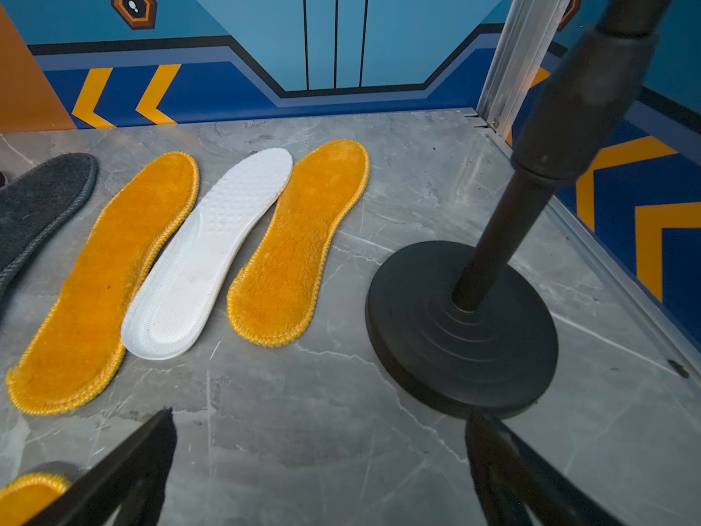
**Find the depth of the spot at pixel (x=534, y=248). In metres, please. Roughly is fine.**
Its depth is about 0.26 m.

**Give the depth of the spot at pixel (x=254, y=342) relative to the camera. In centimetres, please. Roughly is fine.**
Around 18 cm.

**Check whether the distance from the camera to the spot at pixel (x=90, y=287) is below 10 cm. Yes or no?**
No.

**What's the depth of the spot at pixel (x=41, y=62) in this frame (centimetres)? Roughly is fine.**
It's roughly 31 cm from the lens.

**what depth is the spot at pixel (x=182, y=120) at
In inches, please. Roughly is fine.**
Roughly 15 in.

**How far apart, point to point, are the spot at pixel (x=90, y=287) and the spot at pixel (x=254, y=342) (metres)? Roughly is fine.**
Roughly 0.13 m in a straight line.

